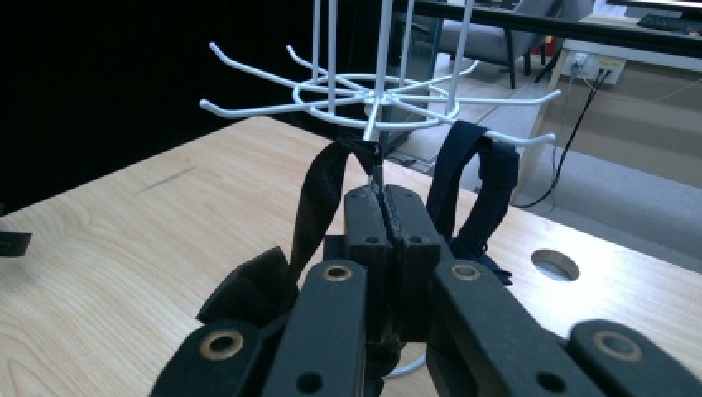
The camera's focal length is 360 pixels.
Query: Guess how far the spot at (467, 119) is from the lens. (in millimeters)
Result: 2372 millimeters
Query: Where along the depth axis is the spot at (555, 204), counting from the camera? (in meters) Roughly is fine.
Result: 1.64 meters
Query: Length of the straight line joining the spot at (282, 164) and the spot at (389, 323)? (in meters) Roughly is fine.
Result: 0.48 meters
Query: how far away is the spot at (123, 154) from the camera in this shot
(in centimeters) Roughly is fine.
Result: 98 centimeters
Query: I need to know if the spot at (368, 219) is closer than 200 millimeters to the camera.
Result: yes
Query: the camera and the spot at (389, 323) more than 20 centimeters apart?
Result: no
